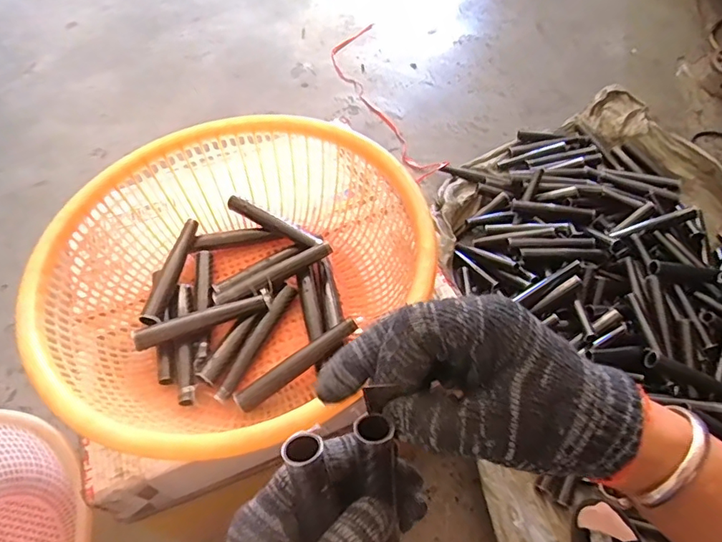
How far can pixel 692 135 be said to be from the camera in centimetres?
111.6

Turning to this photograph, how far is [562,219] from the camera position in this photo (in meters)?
0.91

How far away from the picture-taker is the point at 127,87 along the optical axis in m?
1.38

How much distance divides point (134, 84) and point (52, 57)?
0.34m

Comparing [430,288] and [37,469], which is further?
[37,469]

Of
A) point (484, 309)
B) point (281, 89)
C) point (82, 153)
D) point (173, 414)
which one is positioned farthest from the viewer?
point (281, 89)

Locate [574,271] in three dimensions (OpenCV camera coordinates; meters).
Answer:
(0.350, 0.001, 0.809)

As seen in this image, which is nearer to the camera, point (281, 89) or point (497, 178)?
point (497, 178)

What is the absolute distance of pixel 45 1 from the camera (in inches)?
67.52

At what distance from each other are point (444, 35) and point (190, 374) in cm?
125.2

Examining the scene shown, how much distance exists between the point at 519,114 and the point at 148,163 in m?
0.92

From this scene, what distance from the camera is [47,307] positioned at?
48.7 cm

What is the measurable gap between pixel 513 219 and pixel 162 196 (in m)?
0.64

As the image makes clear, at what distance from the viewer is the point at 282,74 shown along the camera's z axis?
1364mm

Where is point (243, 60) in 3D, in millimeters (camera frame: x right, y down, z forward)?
(-337, -601, 1413)

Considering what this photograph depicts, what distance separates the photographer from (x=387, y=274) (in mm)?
582

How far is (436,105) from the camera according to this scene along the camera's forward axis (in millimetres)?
1239

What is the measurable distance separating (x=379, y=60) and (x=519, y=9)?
0.43 metres

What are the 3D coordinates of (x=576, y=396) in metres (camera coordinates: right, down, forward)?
(0.095, 0.055, 0.216)

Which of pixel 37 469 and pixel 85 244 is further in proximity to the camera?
pixel 37 469

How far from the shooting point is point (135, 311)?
596mm

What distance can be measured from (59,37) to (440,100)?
1220mm

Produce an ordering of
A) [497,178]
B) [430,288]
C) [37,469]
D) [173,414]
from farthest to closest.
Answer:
[497,178] > [37,469] > [173,414] > [430,288]
